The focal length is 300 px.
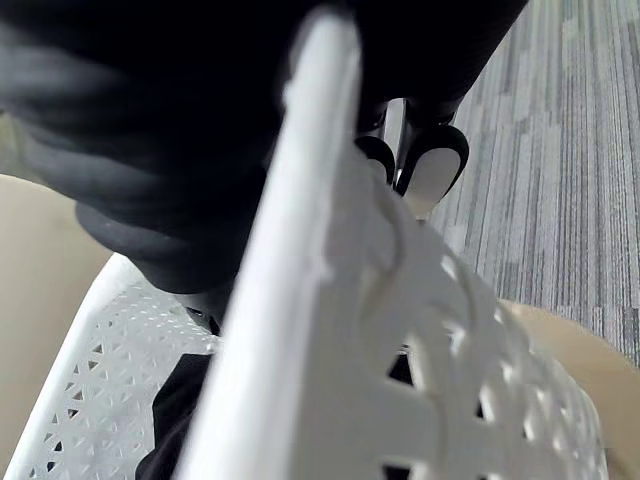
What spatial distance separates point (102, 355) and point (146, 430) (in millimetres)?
61

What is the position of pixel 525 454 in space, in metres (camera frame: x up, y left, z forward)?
(-0.048, -0.049, 0.070)

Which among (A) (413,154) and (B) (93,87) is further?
(A) (413,154)

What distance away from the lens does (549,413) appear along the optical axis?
0.081 metres

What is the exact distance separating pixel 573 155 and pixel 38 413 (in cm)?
96.6

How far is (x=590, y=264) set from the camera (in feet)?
1.954

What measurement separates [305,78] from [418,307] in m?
0.045

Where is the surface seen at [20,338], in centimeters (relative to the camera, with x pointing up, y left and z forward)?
(-7.9, 26.4, 26.7)

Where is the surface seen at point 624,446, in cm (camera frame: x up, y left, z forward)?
(-7.4, -11.8, 11.0)

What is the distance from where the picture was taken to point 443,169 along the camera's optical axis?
0.370ft

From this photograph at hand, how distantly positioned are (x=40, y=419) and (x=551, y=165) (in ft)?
3.106

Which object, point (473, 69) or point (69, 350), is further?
point (69, 350)

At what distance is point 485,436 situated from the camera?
61 millimetres

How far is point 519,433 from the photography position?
7.0 centimetres

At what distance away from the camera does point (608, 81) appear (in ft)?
2.273

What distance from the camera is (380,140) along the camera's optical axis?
10.4cm

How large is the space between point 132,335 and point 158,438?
0.070 m

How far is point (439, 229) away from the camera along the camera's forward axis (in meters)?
0.822

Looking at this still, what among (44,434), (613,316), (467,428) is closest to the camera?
(467,428)

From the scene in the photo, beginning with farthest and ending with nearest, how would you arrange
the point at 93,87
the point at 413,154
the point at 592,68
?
the point at 592,68 > the point at 413,154 > the point at 93,87

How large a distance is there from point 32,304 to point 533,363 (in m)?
0.370

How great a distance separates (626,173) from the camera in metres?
0.610
